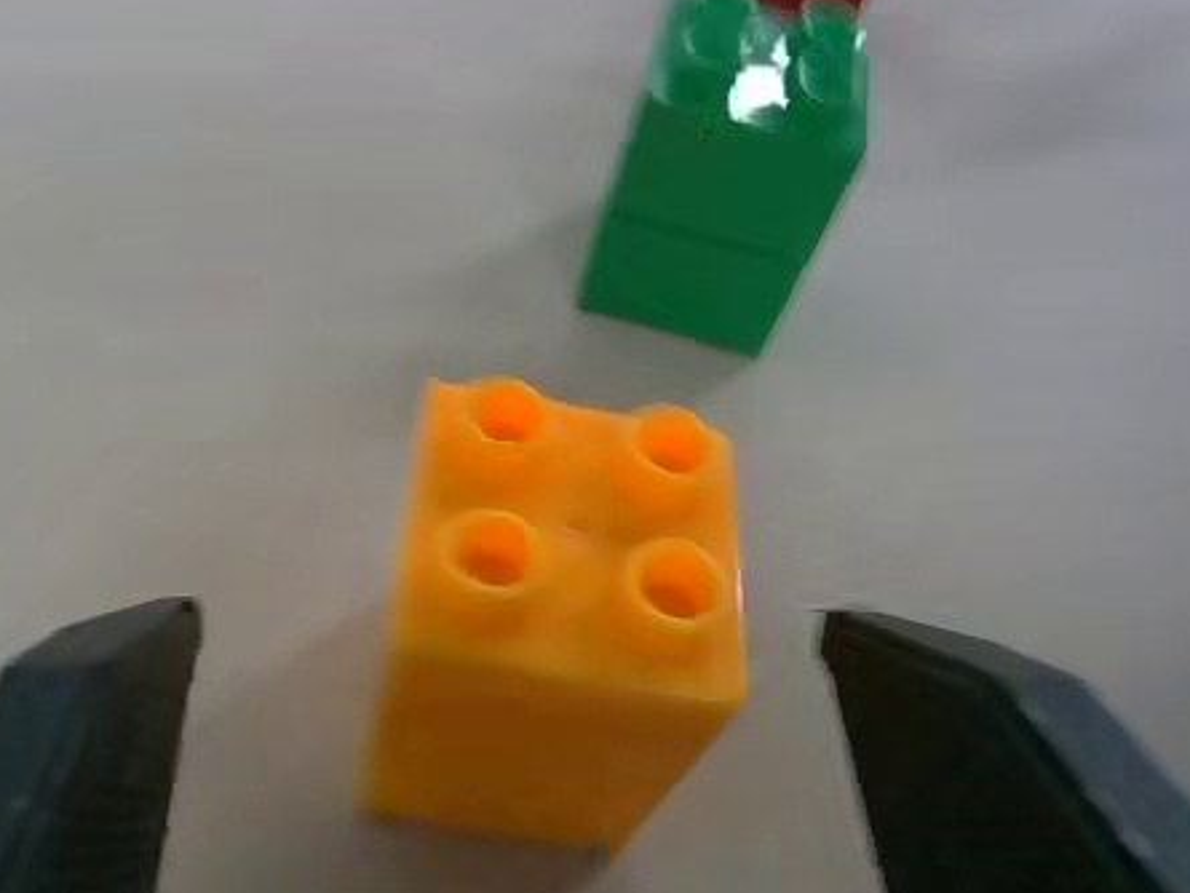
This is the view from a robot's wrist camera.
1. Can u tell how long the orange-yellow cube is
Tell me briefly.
Around 1.9 in long.
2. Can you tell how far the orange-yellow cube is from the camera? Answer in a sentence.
The depth is 3.6 in.
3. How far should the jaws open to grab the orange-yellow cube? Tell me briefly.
Roughly 1.2 in.
